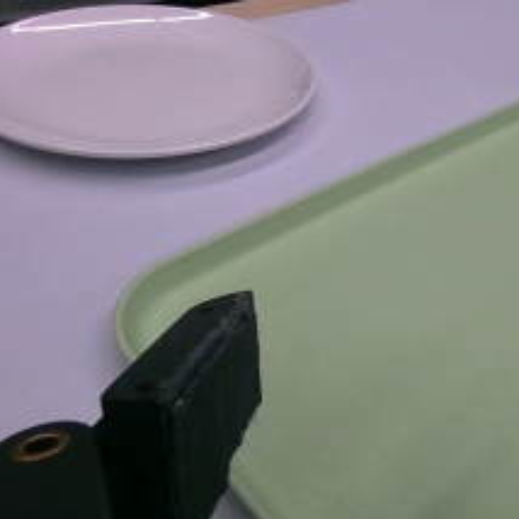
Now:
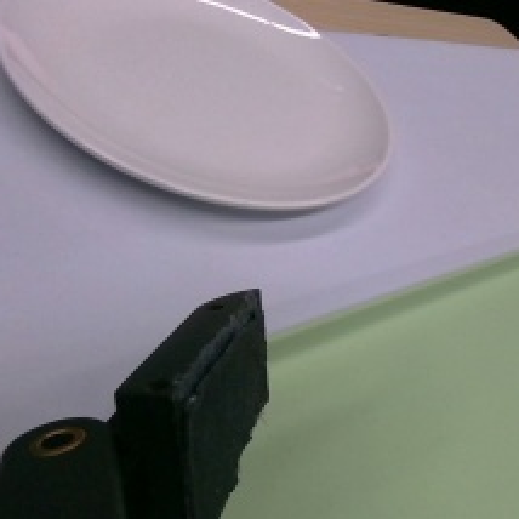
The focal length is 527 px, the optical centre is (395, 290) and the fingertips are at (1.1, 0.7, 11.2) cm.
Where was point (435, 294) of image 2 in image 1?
[385, 179]
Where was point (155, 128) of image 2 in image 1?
[102, 122]
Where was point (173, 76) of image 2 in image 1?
[108, 83]
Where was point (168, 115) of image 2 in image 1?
[111, 111]
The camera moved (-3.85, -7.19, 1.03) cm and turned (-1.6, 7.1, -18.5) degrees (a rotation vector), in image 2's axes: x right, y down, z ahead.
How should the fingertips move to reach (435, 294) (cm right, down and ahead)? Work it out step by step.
Match in image 1: (385, 179)
Lens distortion: small
With the camera's turn undone = (385, 179) rotated by (1.6, -7.1, 18.5) degrees = (359, 155)
Shift in y = 155 - 294 = -139 px
Pixels from centre = 155 - 290 = -135 px
Depth = (focal length * move down - pixels from centre * move ahead) / shift = (527 * (-7.19) - (-135) * 1.03) / (-139) = (-3789.13 - (-139.05)) / (-139) = -3650.08 / (-139) = 26.3 cm
Right of the camera = (x - centre x) * depth / focal length = (435 - 395) * 26.3 / 527 = 2.0 cm
Down from the camera = (y - centre y) * depth / focal length = (294 - 290) * 26.3 / 527 = 0.2 cm
From the fingertips = (right, down, depth) - fingertips = (2.0, 0.2, 26.3) - (1.1, 0.7, 11.2) = (0.9, -0.5, 15.1) cm
If I closed now, would that point be between the fingertips? no
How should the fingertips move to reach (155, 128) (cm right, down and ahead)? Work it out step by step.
Match in image 1: (102, 122)
Lens distortion: small
With the camera's turn undone = (102, 122) rotated by (1.6, -7.1, 18.5) degrees = (86, -11)
Shift in y = -11 - 128 = -139 px
Pixels from centre = -11 - 290 = -301 px
Depth = (focal length * move down - pixels from centre * move ahead) / shift = (527 * (-7.19) - (-301) * 1.03) / (-139) = (-3789.13 - (-310.03)) / (-139) = -3479.1 / (-139) = 25.0 cm
Right of the camera = (x - centre x) * depth / focal length = (155 - 395) * 25.0 / 527 = -11.4 cm
Down from the camera = (y - centre y) * depth / focal length = (128 - 290) * 25.0 / 527 = -7.7 cm
From the fingertips = (right, down, depth) - fingertips = (-11.4, -7.7, 25.0) - (1.1, 0.7, 11.2) = (-12.5, -8.4, 13.8) cm
If I closed now, would that point be between the fingertips? no
